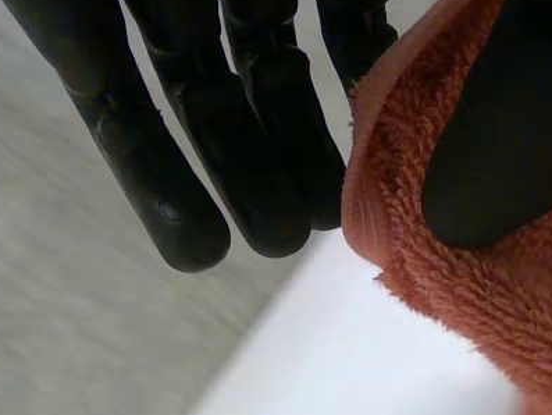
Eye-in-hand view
**Question:** What is the depth value of pixel x=316, y=376? Roughly is fine. Don't use digits.
**Answer:** forty-four centimetres

**Question:** How much distance separates the camera from pixel x=109, y=204? Roughly is fine. Don't use digits.
**Answer:** sixty-four centimetres

**Question:** how far between pixel x=196, y=405 and pixel x=127, y=325
Roughly is fine. Don't use digits.
**Answer:** twelve centimetres

**Question:** Depth order question: does pixel x=313, y=9 come after pixel x=34, y=348 going away from the camera? (Y/N)
**Answer:** Y

**Question:** Check whether the distance from the camera to pixel x=196, y=405 exceeds 100 centimetres. (Y/N)
**Answer:** N

**Question:** Work out how far pixel x=228, y=362 is from the camera's viewpoint. Roughly is fine. Don't use digits.
**Answer:** sixty-six centimetres

